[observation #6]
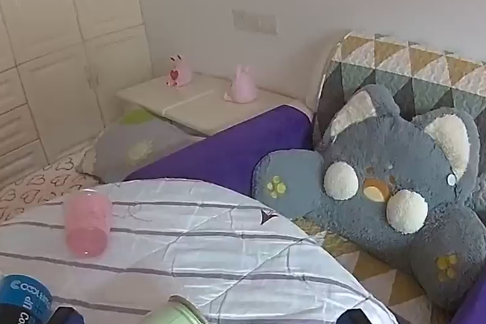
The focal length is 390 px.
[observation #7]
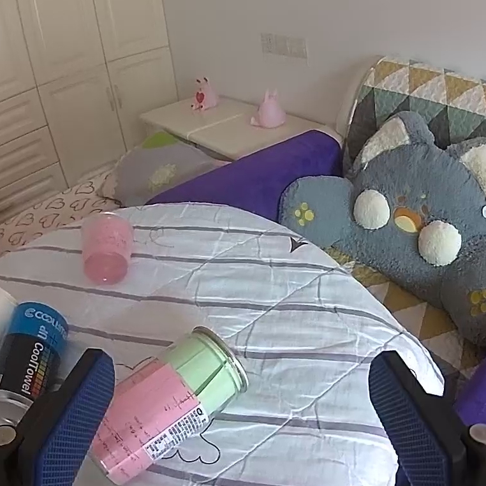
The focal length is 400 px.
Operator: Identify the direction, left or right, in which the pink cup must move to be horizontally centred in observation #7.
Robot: Right
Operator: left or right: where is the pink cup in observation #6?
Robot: Left
